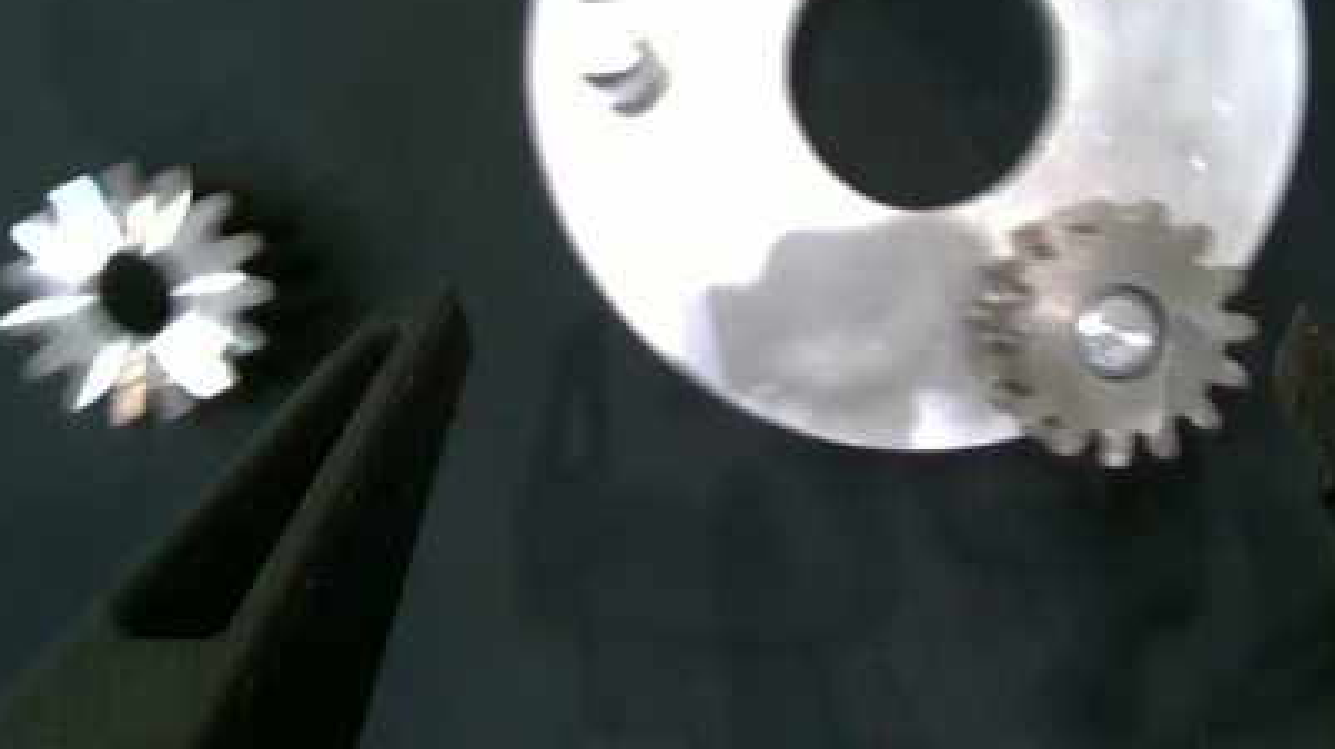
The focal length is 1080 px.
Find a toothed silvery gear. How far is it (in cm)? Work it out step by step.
Pixel: (131, 277)
Endpoints: (119, 425), (151, 180)
Span in pixels = √((151 - 119)² + (425 - 180)²) = 247 px
Physical span ≈ 4.1 cm
Distance from the camera = focal length × physical span / span in pixels = 1080 × 4.1 / 247 = 17.9 cm
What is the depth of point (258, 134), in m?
0.20
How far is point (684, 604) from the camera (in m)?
0.21
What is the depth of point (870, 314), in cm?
19.5
